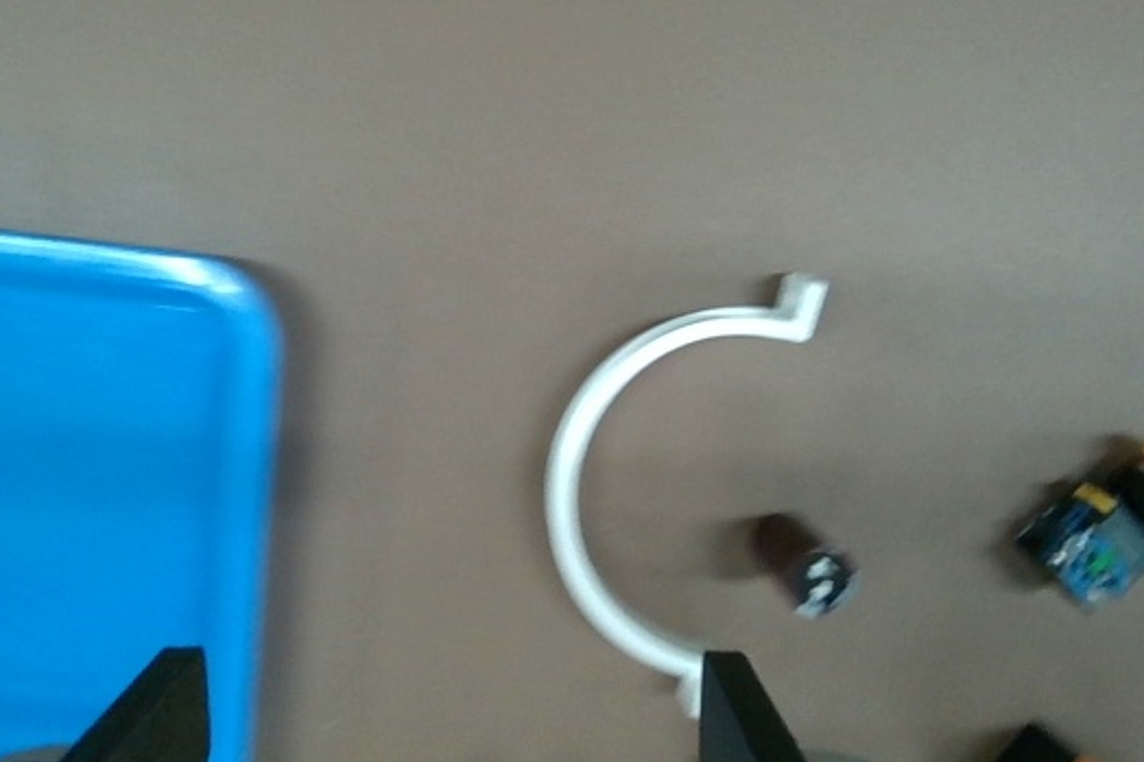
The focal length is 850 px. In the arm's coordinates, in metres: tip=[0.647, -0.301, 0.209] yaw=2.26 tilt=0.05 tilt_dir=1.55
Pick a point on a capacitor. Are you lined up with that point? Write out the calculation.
Capacitor: pixel (811, 570)
Where the gripper would land: (467, 463)
Error right in the image ≈ 0.136 m
Error up in the image ≈ -0.037 m
Image right, in the arm's axes = (cos(yaw), sin(yaw)) = (cos(2.26), sin(2.26)) = (-0.636, 0.772)
Image up, in the arm's axes = (-sin(yaw), cos(yaw)) = (-0.772, -0.636)
Move = error right · image right + error up · image up = 0.136 · (-0.636, 0.772) + (-0.037) · (-0.772, -0.636) = (-0.058, 0.129) m
Target = tip + move = (0.647, -0.301) + (-0.058, 0.129) = (0.589, -0.172) m
Length of the move = √((-0.058)² + 0.129²) = 0.141 m
Lined up (within 0.02 m)? 0.141 ≥ 0.02, so no
